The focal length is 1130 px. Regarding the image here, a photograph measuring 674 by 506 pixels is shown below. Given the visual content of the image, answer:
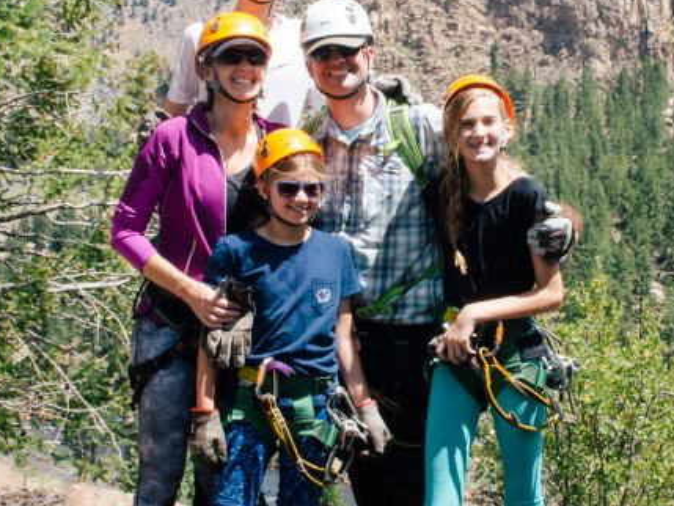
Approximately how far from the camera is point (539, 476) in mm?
4150

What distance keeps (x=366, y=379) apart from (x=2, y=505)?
393cm

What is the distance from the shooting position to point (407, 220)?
14.1ft

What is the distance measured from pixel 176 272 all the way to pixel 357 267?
2.30 feet

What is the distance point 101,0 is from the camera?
11.9 meters

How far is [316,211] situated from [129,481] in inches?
315

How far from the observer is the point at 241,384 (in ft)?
13.8

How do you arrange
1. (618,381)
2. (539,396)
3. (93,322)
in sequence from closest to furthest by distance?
(539,396) → (618,381) → (93,322)

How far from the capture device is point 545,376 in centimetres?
414

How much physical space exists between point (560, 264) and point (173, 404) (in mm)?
1554

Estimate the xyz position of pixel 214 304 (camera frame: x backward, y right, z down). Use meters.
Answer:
(-4.07, -0.44, 0.18)

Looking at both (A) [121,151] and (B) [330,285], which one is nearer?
(B) [330,285]

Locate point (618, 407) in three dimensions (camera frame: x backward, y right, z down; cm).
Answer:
(-733, 184, 101)

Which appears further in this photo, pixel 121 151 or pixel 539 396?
pixel 121 151

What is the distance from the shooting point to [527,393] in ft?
13.4

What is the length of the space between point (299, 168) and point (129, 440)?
7.26 metres

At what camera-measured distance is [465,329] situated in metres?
3.98

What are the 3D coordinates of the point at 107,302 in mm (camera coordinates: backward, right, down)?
(-11164, -2242, 484)

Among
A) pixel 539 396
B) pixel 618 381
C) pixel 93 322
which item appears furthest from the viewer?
pixel 93 322

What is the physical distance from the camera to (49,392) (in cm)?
1081

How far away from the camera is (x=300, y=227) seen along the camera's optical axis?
423 centimetres

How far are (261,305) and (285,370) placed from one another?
251 mm

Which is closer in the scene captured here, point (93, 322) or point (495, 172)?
point (495, 172)
